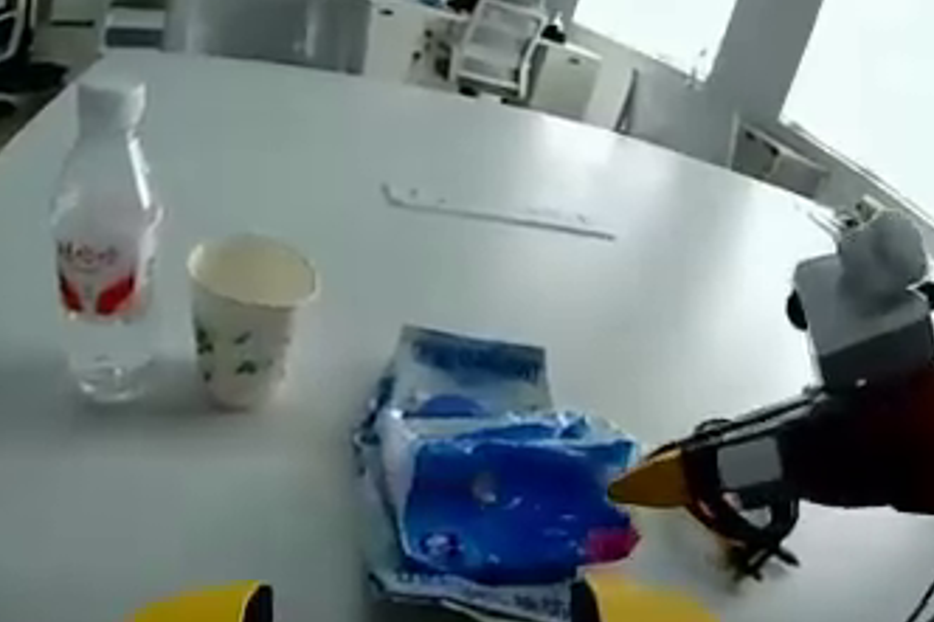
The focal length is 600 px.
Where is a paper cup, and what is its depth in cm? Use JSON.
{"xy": [248, 316], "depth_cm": 28.7}
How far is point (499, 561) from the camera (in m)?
0.27
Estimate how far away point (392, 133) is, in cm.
82.1
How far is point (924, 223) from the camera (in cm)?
184.8
